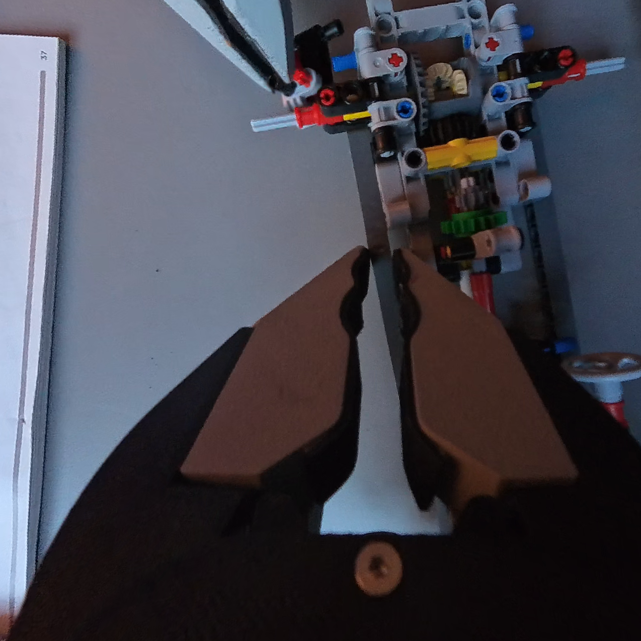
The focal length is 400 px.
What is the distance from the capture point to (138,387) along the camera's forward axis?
0.627 feet

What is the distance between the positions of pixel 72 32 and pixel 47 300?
114mm

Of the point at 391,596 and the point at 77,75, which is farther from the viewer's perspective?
the point at 77,75

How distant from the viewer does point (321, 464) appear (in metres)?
0.07

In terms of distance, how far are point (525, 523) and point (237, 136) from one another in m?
0.17

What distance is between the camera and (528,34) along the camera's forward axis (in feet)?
0.40

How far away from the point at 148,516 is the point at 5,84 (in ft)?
0.67

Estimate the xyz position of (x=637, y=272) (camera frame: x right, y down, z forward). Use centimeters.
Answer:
(12.6, -2.0, 13.7)

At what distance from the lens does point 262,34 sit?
4.74 inches

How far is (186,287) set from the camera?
0.593ft

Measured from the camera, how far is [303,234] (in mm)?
167

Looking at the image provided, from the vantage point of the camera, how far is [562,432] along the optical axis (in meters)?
0.07

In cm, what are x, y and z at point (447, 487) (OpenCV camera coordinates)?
(2.3, 2.9, 7.0)

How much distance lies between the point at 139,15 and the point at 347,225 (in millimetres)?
123

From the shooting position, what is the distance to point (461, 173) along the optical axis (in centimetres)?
12.9
